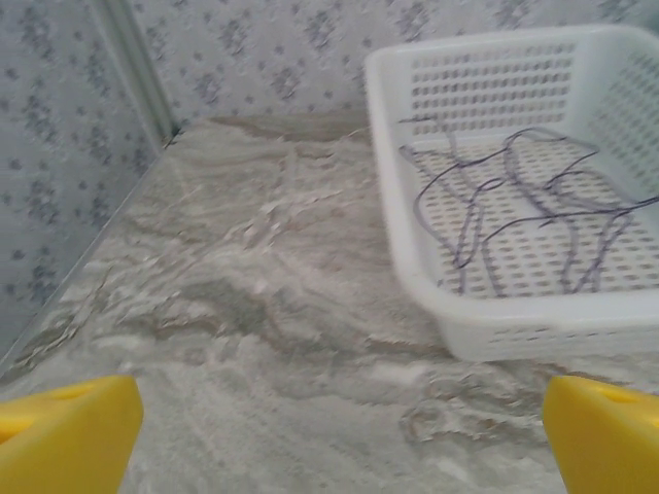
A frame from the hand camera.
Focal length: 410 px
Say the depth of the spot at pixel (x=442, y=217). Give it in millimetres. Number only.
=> 362
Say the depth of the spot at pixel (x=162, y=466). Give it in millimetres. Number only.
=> 240
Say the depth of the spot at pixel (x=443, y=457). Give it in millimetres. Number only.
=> 228
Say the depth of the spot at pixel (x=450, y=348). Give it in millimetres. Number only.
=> 256
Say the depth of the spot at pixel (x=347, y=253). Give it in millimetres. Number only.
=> 355
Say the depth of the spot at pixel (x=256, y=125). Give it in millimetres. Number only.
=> 554
